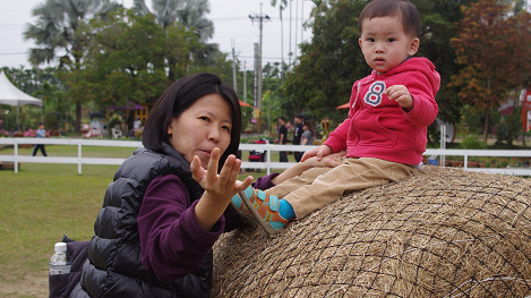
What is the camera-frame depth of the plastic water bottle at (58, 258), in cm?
284.8
